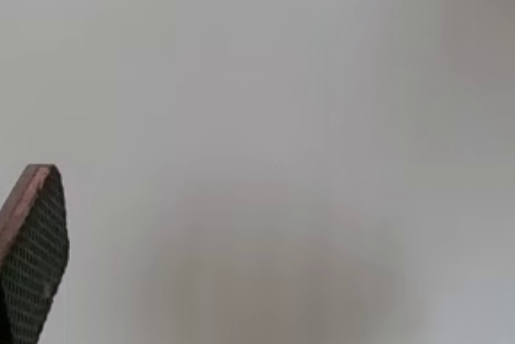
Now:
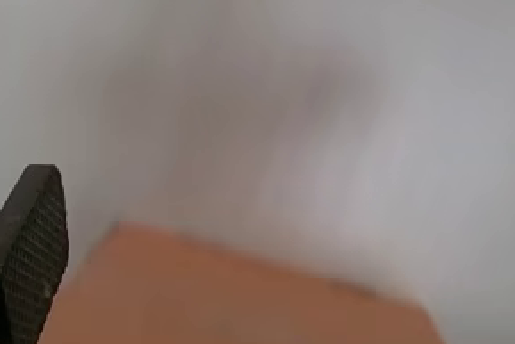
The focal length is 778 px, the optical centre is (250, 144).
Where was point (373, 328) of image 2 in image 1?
out of view
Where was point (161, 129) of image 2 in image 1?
out of view
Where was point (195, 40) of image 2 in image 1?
out of view
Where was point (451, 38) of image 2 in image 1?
out of view
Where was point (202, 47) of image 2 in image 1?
out of view
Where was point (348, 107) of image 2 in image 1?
out of view
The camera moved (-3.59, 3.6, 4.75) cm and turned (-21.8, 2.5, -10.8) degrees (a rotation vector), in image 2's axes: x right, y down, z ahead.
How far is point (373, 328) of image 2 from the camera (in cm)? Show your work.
Match in image 1: out of view, so can't triangulate
Depth by eye ≈ 38.4 cm
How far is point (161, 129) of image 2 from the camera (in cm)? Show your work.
Match in image 1: out of view, so can't triangulate
Depth by eye ≈ 43.3 cm
